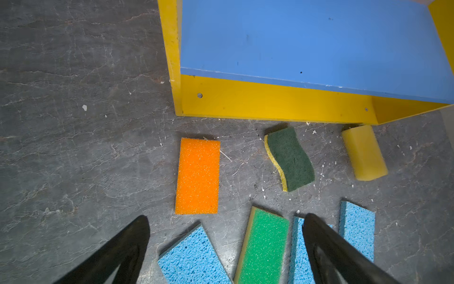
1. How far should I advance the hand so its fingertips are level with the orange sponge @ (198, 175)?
about 14.7 cm
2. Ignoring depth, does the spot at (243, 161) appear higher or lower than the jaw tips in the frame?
higher
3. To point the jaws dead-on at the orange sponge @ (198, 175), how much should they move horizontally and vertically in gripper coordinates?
left 4.7 cm, down 8.7 cm
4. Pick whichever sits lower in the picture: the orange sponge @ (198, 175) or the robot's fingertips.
the robot's fingertips
